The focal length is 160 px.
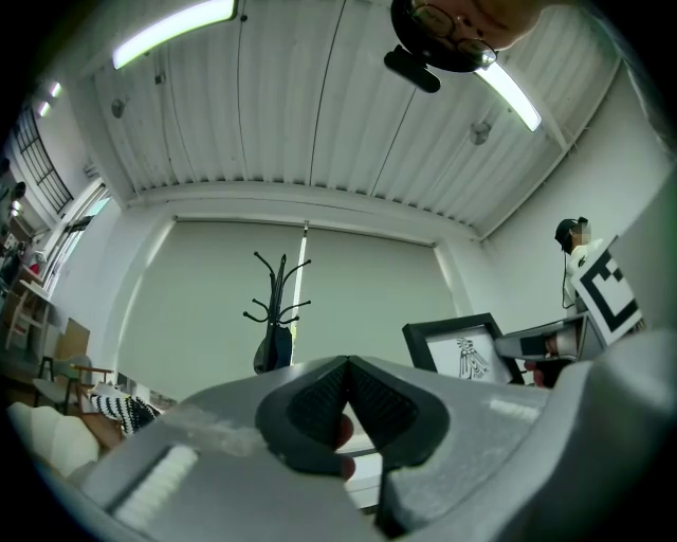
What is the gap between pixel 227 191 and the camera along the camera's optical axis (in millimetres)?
1397

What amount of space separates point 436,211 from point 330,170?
4.836 ft

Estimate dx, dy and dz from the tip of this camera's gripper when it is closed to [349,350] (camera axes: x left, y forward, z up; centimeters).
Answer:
(-5.6, 106.6, -53.3)

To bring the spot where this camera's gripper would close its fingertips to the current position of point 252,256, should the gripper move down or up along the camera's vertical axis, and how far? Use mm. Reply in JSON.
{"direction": "up", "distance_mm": 237}

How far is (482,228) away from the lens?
194.4cm

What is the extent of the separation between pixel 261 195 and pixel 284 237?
0.530 m

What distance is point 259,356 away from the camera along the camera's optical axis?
64.6 centimetres

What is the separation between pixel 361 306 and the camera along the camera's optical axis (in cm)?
138.2

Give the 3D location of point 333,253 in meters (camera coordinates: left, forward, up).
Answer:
(0.078, 1.601, 0.228)

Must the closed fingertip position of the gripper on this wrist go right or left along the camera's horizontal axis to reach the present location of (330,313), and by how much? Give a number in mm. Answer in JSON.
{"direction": "left", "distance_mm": 97}

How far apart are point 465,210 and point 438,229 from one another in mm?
560

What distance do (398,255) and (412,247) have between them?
0.982 feet

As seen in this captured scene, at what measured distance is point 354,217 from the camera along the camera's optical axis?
172.2cm

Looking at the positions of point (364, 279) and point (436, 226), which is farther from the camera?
point (436, 226)

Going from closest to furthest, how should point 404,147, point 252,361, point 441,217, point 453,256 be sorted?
point 252,361 → point 404,147 → point 453,256 → point 441,217

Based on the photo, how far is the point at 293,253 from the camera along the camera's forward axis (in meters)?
1.506

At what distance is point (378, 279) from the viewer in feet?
5.097

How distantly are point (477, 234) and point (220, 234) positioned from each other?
351.7cm

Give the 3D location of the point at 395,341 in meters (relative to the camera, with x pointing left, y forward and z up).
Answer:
(-0.464, 1.284, -0.567)

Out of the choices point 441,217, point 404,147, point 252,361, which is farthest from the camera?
point 441,217

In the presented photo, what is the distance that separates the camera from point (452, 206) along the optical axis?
1.793 metres

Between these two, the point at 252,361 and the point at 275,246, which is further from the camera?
the point at 275,246

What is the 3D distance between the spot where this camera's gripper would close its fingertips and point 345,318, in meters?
1.230

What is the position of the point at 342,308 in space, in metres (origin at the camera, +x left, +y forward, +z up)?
(-0.007, 1.339, -0.279)

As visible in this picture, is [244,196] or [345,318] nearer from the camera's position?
[345,318]

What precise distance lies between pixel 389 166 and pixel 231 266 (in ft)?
6.055

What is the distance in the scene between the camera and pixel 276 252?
1472mm
